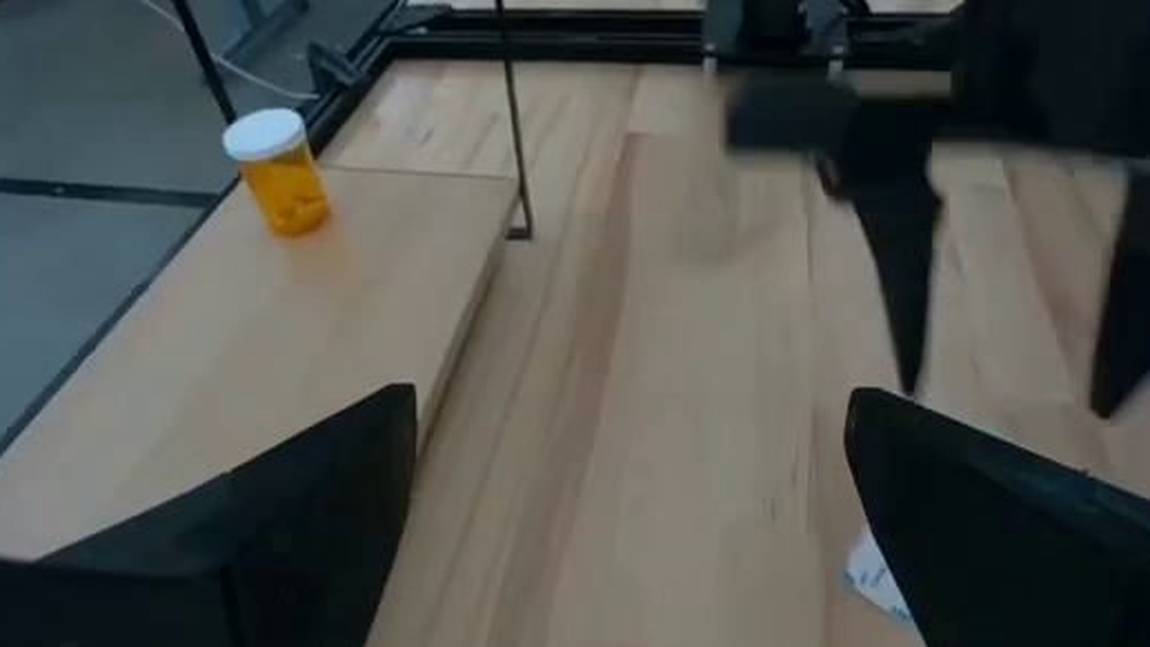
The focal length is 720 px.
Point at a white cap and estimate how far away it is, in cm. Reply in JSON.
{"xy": [268, 134], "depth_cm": 40.4}
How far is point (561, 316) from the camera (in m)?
0.444
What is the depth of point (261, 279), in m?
0.420
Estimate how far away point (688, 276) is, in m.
0.462
